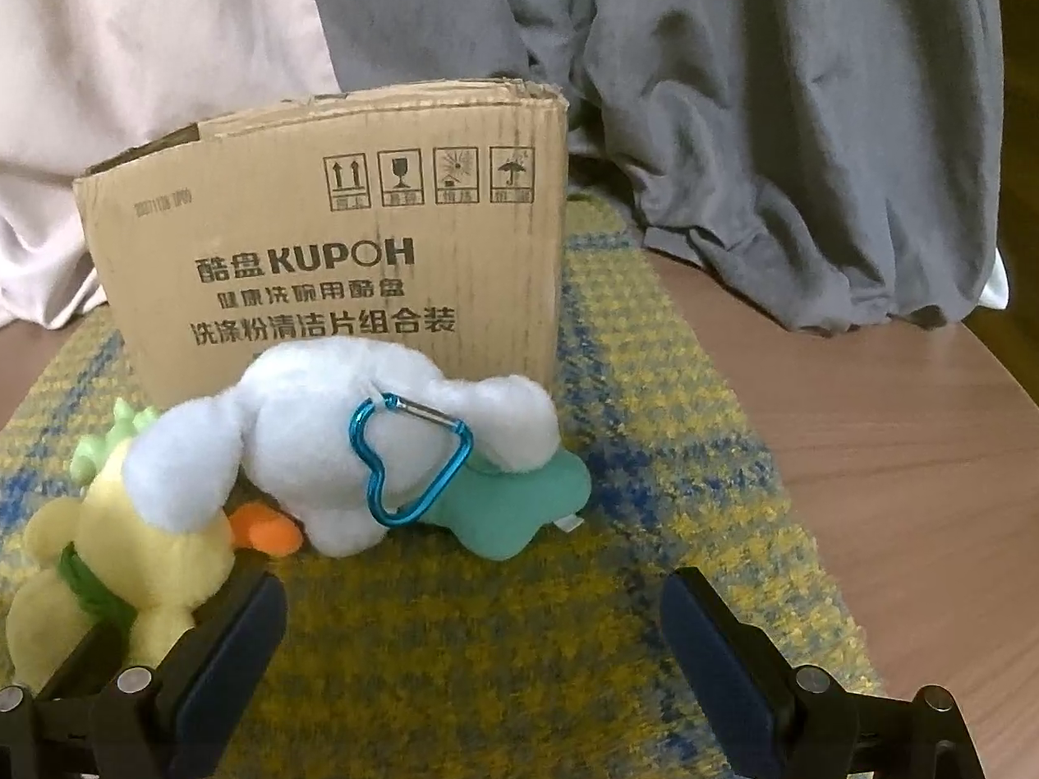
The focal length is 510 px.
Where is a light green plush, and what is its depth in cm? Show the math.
Pixel: (494, 509)
Edge pixels: (454, 532), (571, 452)
Span in the image = √((571 - 454)² + (532 - 452)²) = 142 px
Actual span ≈ 5.7 cm
Depth = focal length × actual span / span in the image = 510 × 5.7 / 142 = 20.5 cm
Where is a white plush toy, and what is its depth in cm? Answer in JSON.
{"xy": [279, 427], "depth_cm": 14.4}
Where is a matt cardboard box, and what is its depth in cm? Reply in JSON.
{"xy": [406, 212], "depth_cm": 18.8}
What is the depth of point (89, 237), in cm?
18.5
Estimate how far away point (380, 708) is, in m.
0.155
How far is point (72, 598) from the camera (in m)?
0.132
